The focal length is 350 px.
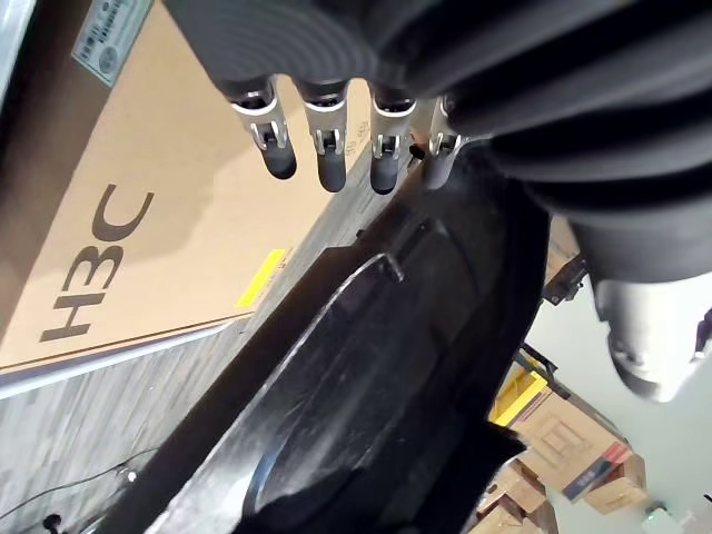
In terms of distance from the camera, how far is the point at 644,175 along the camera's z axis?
0.07 meters

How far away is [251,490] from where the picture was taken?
130mm

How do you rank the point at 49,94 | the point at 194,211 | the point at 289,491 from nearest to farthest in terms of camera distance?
1. the point at 289,491
2. the point at 49,94
3. the point at 194,211

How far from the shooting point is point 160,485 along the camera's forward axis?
0.09m

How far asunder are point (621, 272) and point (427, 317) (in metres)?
0.10

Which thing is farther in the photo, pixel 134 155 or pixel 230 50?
pixel 134 155

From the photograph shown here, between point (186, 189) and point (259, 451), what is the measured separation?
0.25 metres

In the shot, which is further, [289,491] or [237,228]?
[237,228]

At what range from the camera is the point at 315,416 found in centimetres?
14.7

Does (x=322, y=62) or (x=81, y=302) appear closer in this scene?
(x=322, y=62)

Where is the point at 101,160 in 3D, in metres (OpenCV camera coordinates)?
(-0.175, -0.084, 0.231)

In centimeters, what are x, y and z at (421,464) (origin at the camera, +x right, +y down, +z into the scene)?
(2.9, 9.3, 18.4)

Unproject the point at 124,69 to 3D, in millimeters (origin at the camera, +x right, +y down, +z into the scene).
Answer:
(-145, -131, 208)

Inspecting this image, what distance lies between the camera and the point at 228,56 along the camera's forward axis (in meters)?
0.06

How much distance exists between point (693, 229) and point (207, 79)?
285 mm

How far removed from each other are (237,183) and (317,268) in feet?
0.82

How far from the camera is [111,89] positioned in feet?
0.69

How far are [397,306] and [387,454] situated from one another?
7.6 cm

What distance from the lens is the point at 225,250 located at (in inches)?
15.57

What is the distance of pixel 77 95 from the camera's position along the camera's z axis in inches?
8.40

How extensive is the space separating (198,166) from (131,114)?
6.7cm

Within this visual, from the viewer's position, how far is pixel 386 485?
0.575ft

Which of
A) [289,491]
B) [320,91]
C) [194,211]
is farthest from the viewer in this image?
[194,211]
